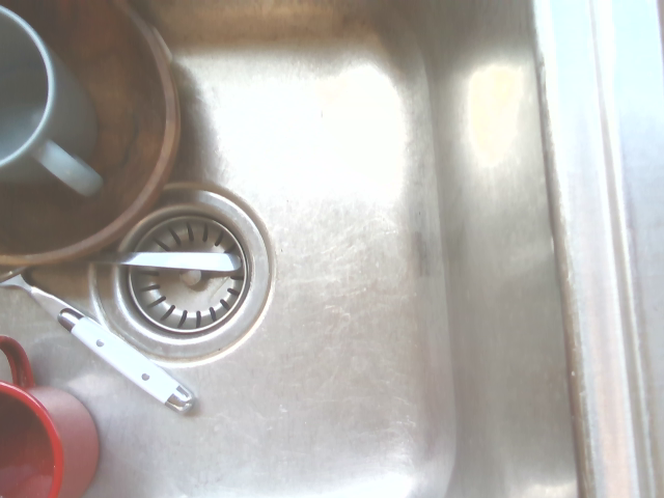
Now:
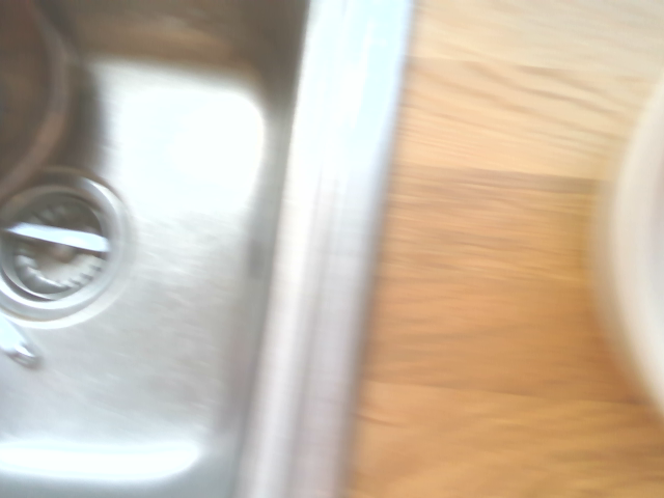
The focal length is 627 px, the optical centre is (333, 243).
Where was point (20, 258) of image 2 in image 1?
[151, 293]
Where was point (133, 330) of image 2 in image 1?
[295, 355]
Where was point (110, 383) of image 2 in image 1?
[281, 419]
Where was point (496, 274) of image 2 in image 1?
out of view
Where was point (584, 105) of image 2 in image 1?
out of view
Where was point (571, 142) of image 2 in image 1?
out of view
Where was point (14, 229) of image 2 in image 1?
[142, 264]
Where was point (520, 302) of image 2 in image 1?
out of view
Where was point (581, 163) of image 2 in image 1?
out of view
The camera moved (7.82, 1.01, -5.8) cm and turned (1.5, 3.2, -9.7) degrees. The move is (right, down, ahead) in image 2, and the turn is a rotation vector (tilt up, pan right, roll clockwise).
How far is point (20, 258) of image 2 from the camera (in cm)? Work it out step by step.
In image 1: (151, 293)
Lens distortion: small
With the camera's turn undone = (151, 293) rotated by (-1.5, -3.2, 9.7) degrees = (105, 276)
Shift in x = 105 - 20 = 85 px
Pixels from centre = 105 - 333 = -228 px
Depth = (focal length * move right - pixels from centre * move ahead) / shift = (627 * 7.82 - (-228) * (-5.8)) / 85 = (4903.14 - 1322.4) / 85 = 3580.74 / 85 = 42.1 cm
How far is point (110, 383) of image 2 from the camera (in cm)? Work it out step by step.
In image 1: (281, 419)
Lens distortion: small
With the camera's turn undone = (281, 419) rotated by (-1.5, -3.2, 9.7) degrees = (214, 424)
Shift in x = 214 - 110 = 104 px
Pixels from centre = 214 - 333 = -119 px
Depth = (focal length * move right - pixels from centre * move ahead) / shift = (627 * 7.82 - (-119) * (-5.8)) / 104 = (4903.14 - 690.2) / 104 = 4212.94 / 104 = 40.5 cm
